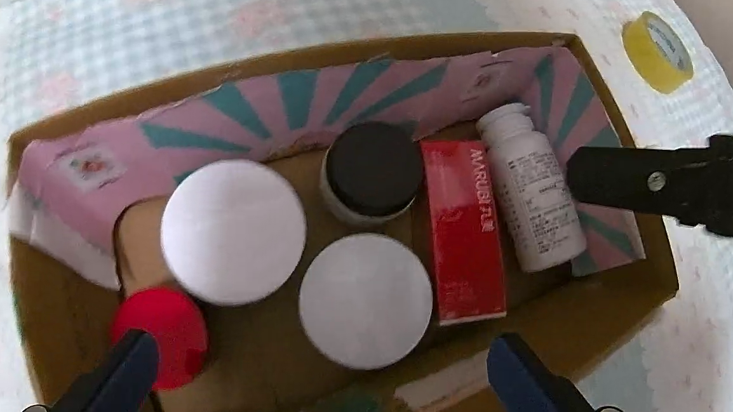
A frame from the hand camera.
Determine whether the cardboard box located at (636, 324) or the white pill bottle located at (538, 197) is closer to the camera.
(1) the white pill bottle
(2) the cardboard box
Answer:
(2)
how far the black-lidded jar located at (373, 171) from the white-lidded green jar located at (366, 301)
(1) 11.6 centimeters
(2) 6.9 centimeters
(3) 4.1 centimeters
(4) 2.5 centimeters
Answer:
(2)
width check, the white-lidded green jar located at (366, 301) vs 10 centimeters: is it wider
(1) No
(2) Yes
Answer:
(1)
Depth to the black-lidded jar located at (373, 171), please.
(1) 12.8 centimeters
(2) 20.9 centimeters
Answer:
(2)
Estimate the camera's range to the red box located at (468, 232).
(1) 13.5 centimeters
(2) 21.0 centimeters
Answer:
(2)
